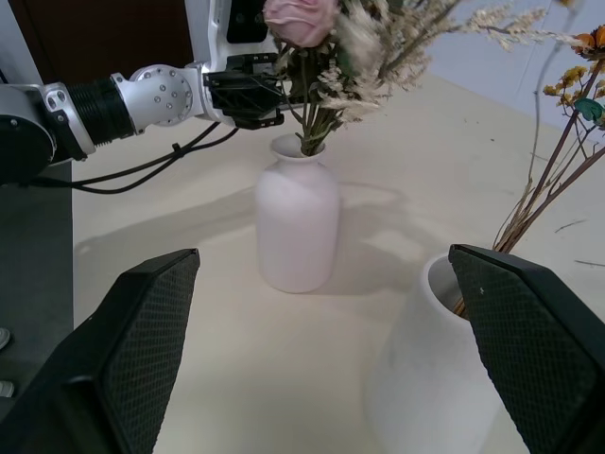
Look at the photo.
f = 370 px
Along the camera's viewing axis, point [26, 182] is 0.305 m out.
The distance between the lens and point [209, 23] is 0.309 m.
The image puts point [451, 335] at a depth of 0.183 m.
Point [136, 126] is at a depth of 0.341 m.
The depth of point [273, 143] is 0.313 m.
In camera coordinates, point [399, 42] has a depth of 0.213 m.
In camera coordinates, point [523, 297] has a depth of 0.072 m.
